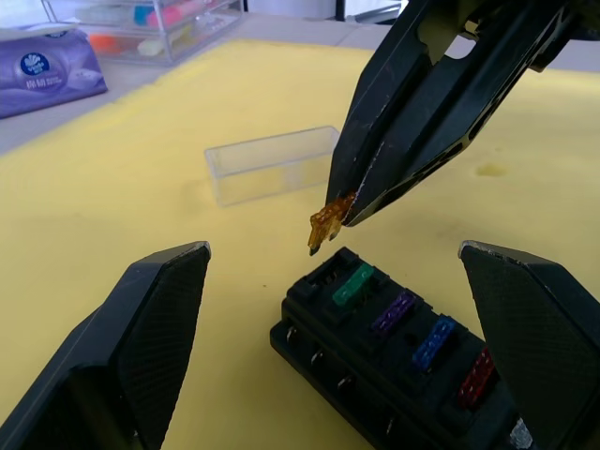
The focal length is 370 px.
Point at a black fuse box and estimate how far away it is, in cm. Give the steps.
Pixel: (373, 367)
Endpoints: (350, 421), (450, 319)
Apparent size = √((450 − 350)² + (421 − 319)²) = 143 px
Physical size ≈ 4.8 cm
Distance from the camera = focal length × physical size ÷ apparent size = 370 × 4.8 ÷ 143 = 12.4 cm
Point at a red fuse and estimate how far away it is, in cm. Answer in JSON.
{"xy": [472, 391], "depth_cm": 10.3}
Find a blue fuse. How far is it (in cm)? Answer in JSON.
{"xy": [444, 325], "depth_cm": 11.9}
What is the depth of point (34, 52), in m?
0.351
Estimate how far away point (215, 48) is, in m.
0.501
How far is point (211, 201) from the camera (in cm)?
22.5
